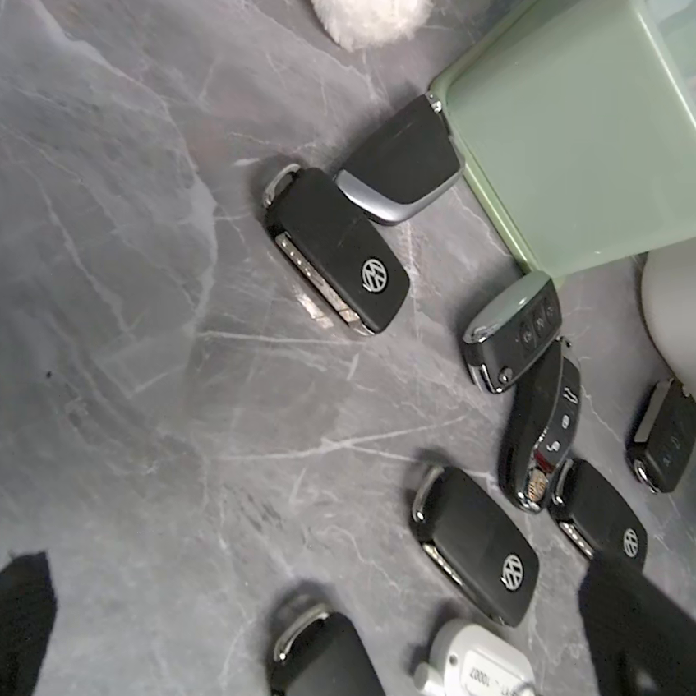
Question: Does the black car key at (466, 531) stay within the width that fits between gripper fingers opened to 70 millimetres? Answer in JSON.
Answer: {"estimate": true}

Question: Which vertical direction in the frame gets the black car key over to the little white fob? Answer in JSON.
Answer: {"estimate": "down"}

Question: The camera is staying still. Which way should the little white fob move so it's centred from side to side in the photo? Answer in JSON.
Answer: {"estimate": "left"}

